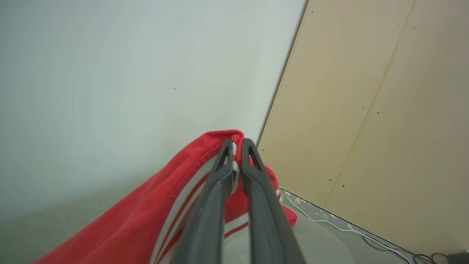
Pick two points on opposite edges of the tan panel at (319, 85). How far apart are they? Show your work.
Actual size ≈ 41.2 cm
Endpoints: (284, 72), (370, 105)
Apparent size = sqrt((370 - 284)^2 + (105 - 72)^2) = 92 px
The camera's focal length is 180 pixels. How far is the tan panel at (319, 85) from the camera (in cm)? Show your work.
Distance from the camera = focal length * actual size / apparent size = 180 * 41.2 / 92 = 80.6 cm
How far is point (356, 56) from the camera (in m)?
0.77
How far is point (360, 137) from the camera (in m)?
0.78
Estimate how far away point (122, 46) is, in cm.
39.2
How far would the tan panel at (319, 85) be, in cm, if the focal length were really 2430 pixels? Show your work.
Distance from the camera = focal length * actual size / apparent size = 2430 * 41.2 / 92 = 1088.2 cm
